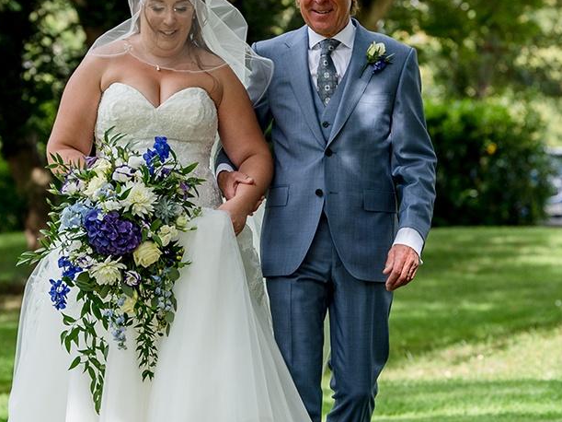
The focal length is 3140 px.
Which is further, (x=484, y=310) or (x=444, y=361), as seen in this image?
(x=484, y=310)

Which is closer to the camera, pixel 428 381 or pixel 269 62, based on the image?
pixel 269 62

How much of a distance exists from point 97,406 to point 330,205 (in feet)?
3.82

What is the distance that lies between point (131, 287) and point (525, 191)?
1701 inches

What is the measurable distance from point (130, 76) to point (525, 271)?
29052 millimetres

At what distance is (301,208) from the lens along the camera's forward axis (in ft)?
39.1

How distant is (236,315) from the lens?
11.8 m

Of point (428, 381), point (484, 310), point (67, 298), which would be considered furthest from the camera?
point (484, 310)

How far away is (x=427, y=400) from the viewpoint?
22958 mm

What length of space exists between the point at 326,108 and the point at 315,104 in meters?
0.05

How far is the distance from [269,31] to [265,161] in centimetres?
2409

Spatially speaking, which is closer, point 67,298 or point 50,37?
point 67,298

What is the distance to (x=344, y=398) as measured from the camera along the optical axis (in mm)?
11983

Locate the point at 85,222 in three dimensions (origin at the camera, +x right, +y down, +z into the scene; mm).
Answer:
(-724, 42, 11593)

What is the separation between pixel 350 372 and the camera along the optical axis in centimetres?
1187

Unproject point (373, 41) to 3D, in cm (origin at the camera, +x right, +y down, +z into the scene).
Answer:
(36, -66, 1214)

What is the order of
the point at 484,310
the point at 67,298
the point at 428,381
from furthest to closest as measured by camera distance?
the point at 484,310, the point at 428,381, the point at 67,298

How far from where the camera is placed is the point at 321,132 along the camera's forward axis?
12.0m

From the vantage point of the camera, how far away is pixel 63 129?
12282 mm

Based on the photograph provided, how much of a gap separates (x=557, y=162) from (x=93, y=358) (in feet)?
157

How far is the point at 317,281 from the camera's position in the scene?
39.3 ft

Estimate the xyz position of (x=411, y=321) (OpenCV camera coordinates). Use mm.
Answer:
(1415, 1191, 34012)

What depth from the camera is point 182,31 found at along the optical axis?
12.2 m
